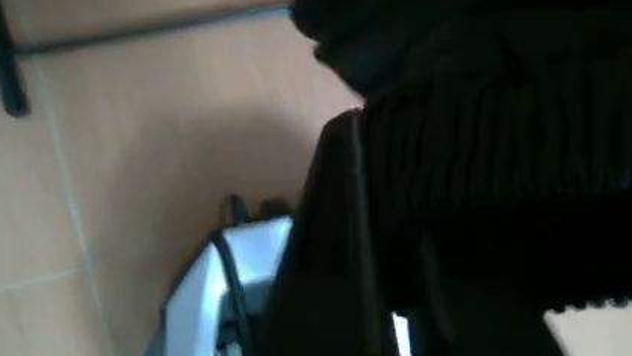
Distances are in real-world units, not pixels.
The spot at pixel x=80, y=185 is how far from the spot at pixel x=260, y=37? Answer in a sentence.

That's roughly 50 cm.

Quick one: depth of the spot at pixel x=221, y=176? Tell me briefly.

Around 112 cm.

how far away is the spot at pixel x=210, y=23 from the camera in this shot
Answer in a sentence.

The depth is 110 cm.

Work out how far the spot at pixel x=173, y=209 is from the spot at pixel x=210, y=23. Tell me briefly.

Best guess: 42 cm.

